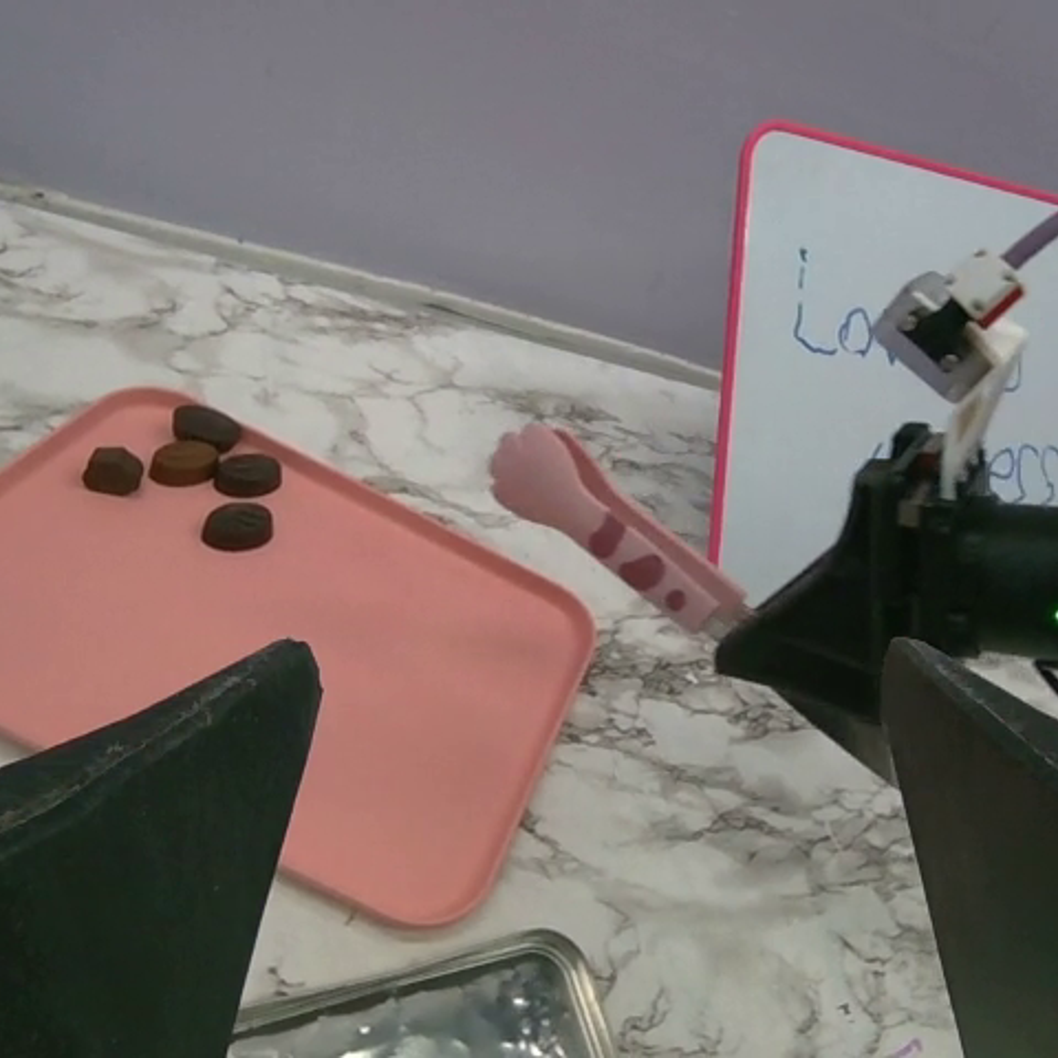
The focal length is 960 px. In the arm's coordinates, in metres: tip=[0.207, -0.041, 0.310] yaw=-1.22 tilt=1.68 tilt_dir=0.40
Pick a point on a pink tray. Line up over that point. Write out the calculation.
Pink tray: at (54, 605)
Where the gripper would land: below the image
Gap right in the image ≈ -0.169 m
Gap up in the image ≈ 0.210 m
Image right, in the arm's axes = (cos(yaw), sin(yaw)) = (cos(-1.22), sin(-1.22)) = (0.344, -0.939)
Image up, in the arm's axes = (-sin(yaw), cos(yaw)) = (0.939, 0.344)
Move = gap right × image right + gap up × image up = -0.169 × (0.344, -0.939) + 0.210 × (0.939, 0.344) = (0.139, 0.231) m
Goal = tip + move = (0.207, -0.041) + (0.139, 0.231) = (0.346, 0.190) m
Distance to move = √(0.139² + 0.231²) = 0.270 m
Lined up to begin with (within 0.02 m)? 0.270 ≥ 0.02, so no
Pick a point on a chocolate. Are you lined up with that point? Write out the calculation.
Chocolate: at (234, 530)
Where the gripper would land: below the image
Gap right in the image ≈ -0.107 m
Gap up in the image ≈ 0.275 m
Image right, in the arm's axes = (cos(yaw), sin(yaw)) = (cos(-1.22), sin(-1.22)) = (0.344, -0.939)
Image up, in the arm's axes = (-sin(yaw), cos(yaw)) = (0.939, 0.344)
Move = gap right × image right + gap up × image up = -0.107 × (0.344, -0.939) + 0.275 × (0.939, 0.344) = (0.221, 0.195) m
Goal = tip + move = (0.207, -0.041) + (0.221, 0.195) = (0.428, 0.154) m
Distance to move = √(0.221² + 0.195²) = 0.295 m
Lined up (within 0.02 m)? 0.295 ≥ 0.02, so no
